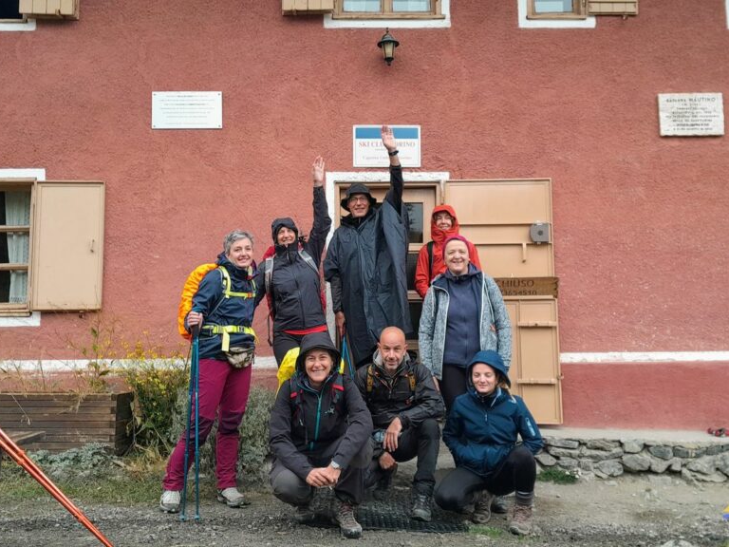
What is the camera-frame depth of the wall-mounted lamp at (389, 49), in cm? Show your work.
Opposite edges: (387, 28), (391, 65)
Physical size across the line of sight: about 31.9 cm
Apparent size = sqrt((391 - 387)^2 + (65 - 28)^2) = 37 px
Focal length: about 670 px
Distance from the camera = focal length * physical size / apparent size = 670 * 31.9 / 37 = 577.6 cm
